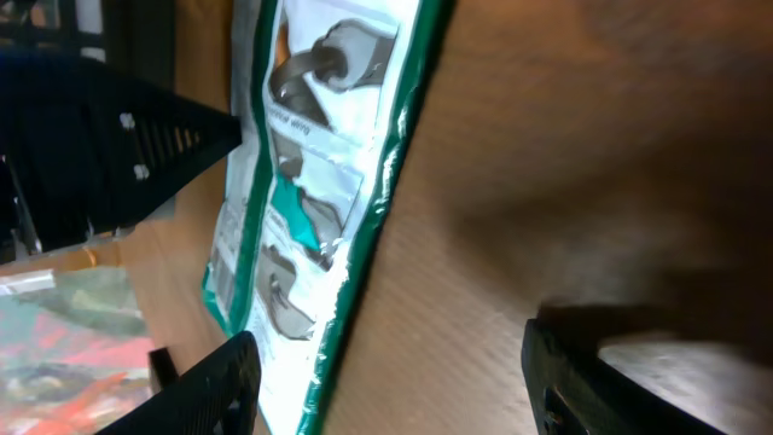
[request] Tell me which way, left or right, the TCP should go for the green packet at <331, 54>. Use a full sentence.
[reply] To grasp the green packet at <331, 54>, the jaws have to slide left.
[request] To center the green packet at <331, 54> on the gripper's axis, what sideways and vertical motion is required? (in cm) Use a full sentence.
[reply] To center the green packet at <331, 54> on the tool axis, the gripper moves 1.6 centimetres left and 6.6 centimetres up.
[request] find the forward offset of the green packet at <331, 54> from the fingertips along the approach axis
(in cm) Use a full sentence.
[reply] Along where the gripper points, the separation between its tips and the green packet at <331, 54> is 6.1 centimetres.
